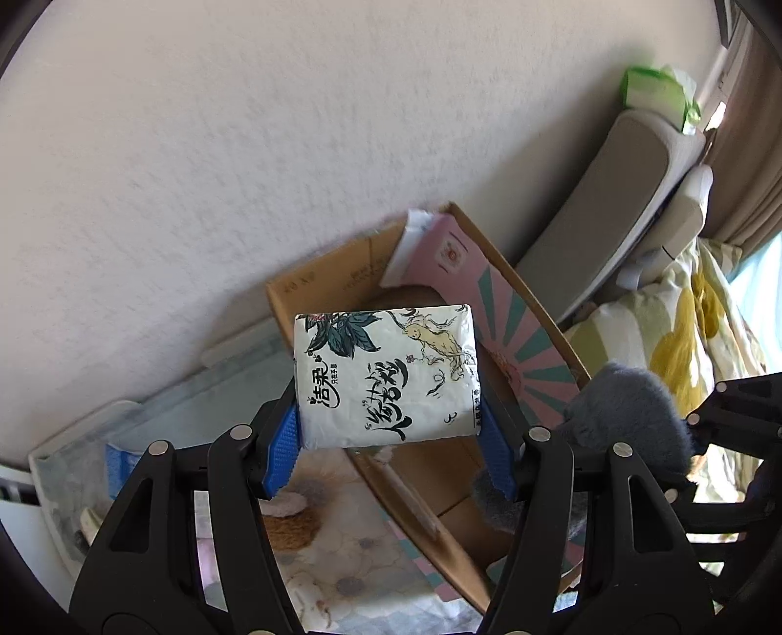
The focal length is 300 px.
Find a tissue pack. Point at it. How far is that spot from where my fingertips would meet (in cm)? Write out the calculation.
Where the fingertips would meet: pixel (390, 385), depth ≈ 13.1 cm
Tissue pack: pixel (386, 376), depth ≈ 9.5 cm
Ahead = object depth − fingertip depth = 9.5 − 13.1 = -3.6 cm
Right of the fingertips ≈ -0.1 cm
Down from the fingertips ≈ -1.2 cm
Distance = √(ahead² + right² + down²) = √((-3.6)² + (-0.1)² + (-1.2)²) = 3.8 cm
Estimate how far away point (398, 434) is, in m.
0.091
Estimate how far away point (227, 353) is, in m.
0.254
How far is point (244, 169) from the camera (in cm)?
13.6
